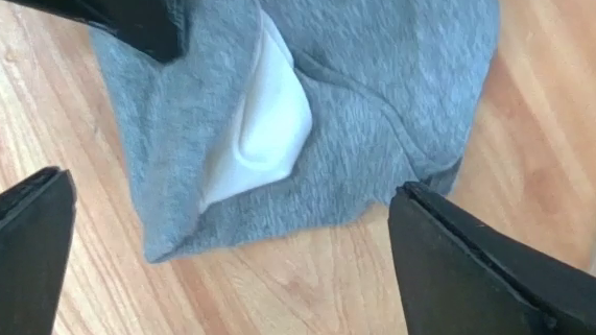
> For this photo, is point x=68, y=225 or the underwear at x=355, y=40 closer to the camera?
point x=68, y=225
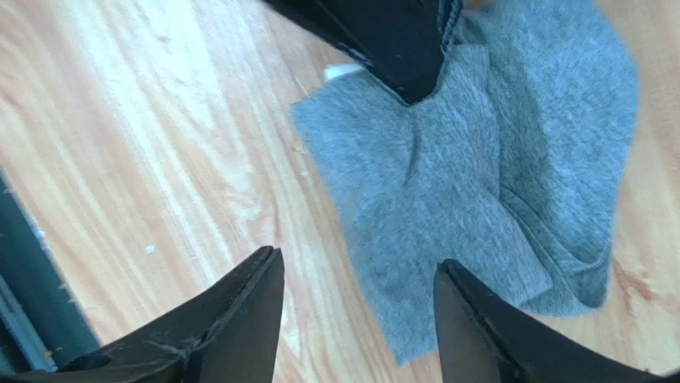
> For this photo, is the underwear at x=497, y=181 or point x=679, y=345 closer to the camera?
the underwear at x=497, y=181
